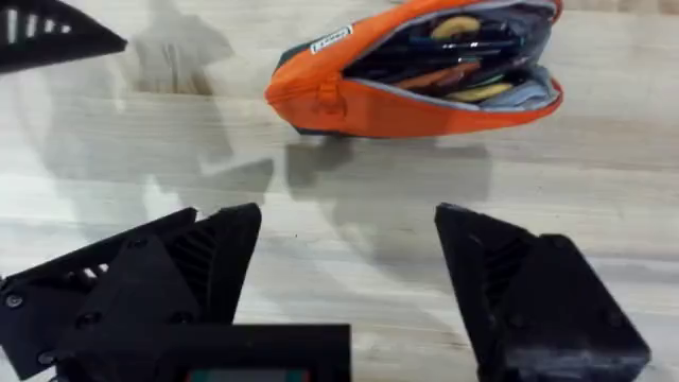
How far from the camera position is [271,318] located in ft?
1.374

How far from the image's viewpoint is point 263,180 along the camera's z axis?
384 millimetres

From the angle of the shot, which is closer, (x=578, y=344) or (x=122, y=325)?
(x=578, y=344)

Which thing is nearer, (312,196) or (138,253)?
(138,253)

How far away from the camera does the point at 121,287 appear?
14.4 centimetres

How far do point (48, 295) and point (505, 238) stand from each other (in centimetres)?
19.8

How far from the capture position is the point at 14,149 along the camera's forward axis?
0.391m

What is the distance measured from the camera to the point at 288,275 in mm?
406

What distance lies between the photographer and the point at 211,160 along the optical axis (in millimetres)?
382

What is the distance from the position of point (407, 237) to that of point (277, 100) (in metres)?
0.188

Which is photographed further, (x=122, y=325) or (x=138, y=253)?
(x=138, y=253)

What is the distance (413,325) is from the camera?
41.1cm

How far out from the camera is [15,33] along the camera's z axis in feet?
0.590

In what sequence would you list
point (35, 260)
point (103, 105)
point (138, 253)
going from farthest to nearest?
point (35, 260)
point (103, 105)
point (138, 253)

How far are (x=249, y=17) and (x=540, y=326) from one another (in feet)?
1.132

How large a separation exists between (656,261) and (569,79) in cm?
20.2

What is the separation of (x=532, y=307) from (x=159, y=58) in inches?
14.81

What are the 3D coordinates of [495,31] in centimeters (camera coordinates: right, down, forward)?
(12.2, -12.4, 31.2)

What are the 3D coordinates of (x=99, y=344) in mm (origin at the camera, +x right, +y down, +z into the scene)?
(-75, 49, 119)

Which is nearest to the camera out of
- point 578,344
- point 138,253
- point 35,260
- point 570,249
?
point 578,344

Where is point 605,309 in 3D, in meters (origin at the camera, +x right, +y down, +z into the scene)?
(0.062, 0.030, 0.093)

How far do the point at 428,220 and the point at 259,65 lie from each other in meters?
0.219

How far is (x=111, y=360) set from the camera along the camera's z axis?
0.117 meters
